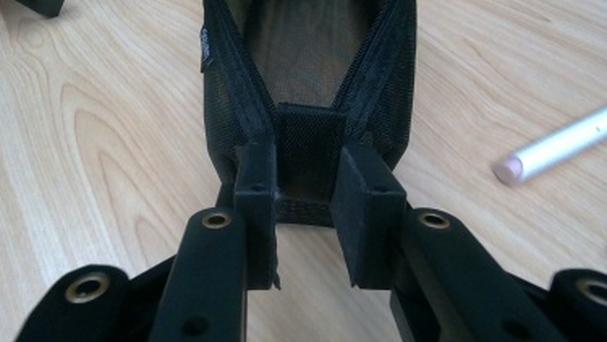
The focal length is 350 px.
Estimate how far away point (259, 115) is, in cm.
9.9
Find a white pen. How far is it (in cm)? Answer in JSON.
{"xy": [583, 133], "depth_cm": 16.9}
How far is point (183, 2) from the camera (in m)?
0.274
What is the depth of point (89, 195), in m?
0.179
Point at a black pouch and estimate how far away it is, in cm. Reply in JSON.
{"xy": [309, 47], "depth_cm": 23.0}
